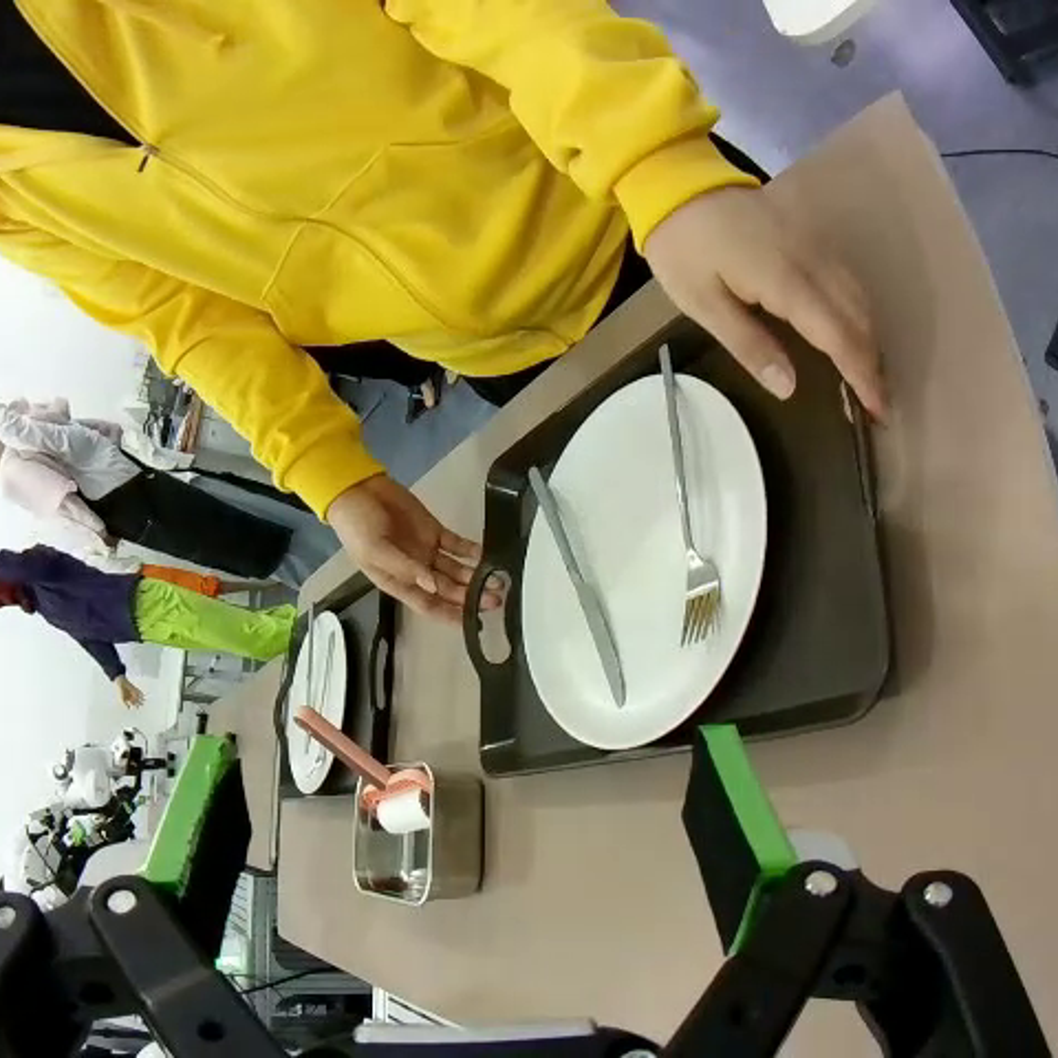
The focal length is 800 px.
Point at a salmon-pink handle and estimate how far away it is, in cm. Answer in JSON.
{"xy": [309, 717], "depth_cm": 71.7}
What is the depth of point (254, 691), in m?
2.408
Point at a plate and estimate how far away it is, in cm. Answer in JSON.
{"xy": [613, 479], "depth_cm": 60.4}
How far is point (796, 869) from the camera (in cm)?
9.6
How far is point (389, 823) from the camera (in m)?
0.744
